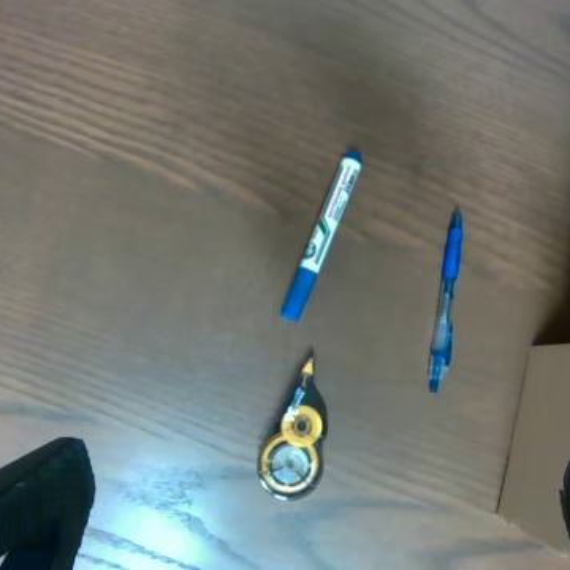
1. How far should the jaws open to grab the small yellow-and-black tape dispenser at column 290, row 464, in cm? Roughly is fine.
That'd be about 4cm.
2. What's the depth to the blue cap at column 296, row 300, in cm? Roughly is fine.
The depth is 38cm.
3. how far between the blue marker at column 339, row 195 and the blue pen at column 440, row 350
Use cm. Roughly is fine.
Roughly 14cm.
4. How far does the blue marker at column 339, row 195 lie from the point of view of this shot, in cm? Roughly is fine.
39cm.
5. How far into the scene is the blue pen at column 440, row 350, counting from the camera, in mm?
About 396mm from the camera.
